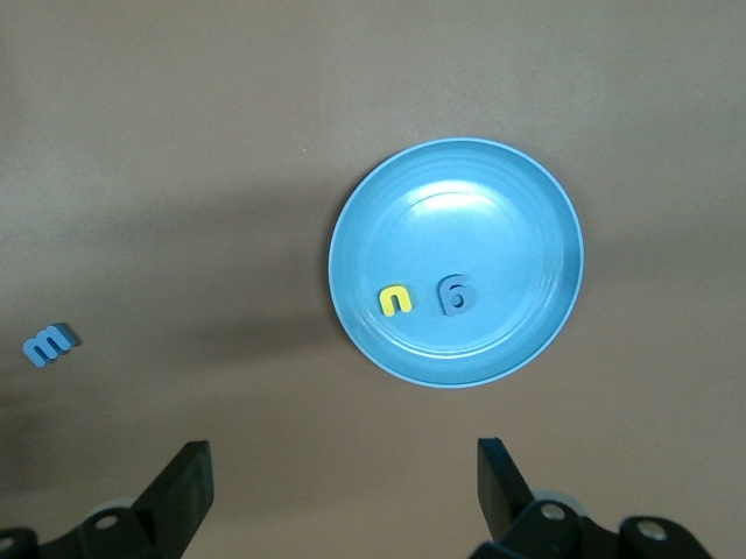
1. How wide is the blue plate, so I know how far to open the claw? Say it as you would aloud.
eight inches
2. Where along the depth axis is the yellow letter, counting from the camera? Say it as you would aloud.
fourteen inches
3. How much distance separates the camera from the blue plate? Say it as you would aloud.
fourteen inches
